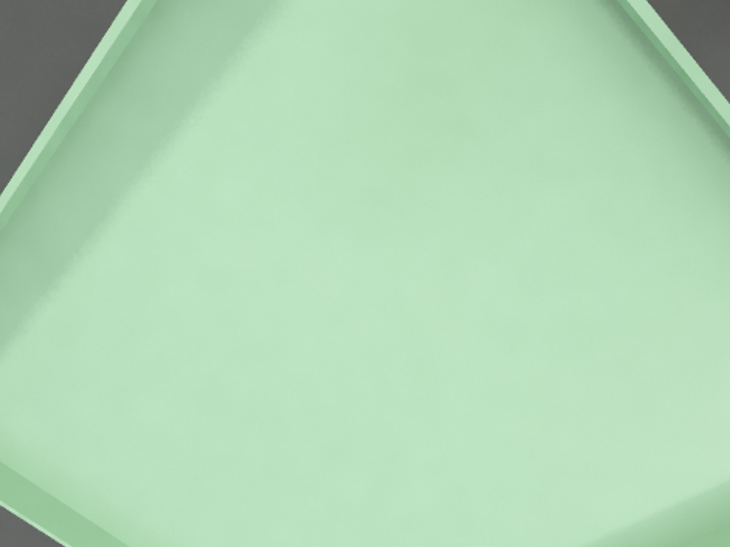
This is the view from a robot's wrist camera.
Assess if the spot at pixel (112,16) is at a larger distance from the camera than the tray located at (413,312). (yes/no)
no
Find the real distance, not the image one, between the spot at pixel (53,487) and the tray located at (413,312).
0.167 metres
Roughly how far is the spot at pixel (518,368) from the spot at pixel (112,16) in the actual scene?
0.149 metres
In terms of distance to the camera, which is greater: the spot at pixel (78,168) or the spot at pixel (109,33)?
the spot at pixel (78,168)
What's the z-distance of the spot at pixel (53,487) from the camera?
0.245 metres
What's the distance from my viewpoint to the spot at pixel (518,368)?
0.200 metres
